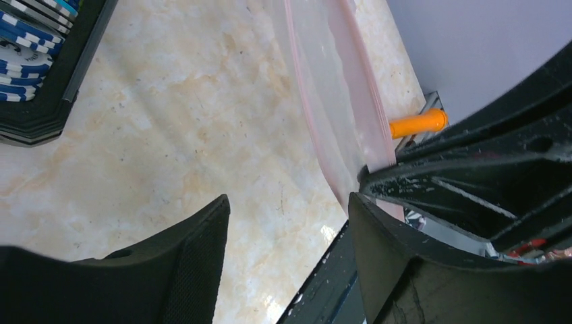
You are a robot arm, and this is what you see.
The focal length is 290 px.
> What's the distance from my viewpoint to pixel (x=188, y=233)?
9.2 centimeters
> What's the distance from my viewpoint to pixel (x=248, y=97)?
32.8 centimeters
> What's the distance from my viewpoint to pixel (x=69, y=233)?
20.6 centimeters
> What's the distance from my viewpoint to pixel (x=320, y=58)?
13.3 centimeters
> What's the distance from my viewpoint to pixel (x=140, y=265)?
6.4 centimeters
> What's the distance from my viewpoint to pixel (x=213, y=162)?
28.9 centimeters
